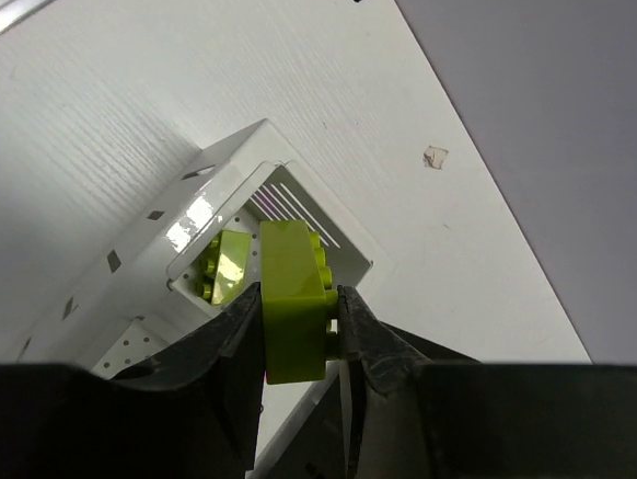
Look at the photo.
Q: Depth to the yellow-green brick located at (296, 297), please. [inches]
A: 5.0 inches.
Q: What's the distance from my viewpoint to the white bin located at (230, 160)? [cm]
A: 19.1 centimetres.
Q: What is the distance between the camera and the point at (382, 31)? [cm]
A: 37.9 centimetres.
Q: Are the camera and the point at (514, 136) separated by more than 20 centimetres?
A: Yes.
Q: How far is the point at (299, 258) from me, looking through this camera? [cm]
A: 15.0 centimetres.
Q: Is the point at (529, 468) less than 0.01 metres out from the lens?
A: No.
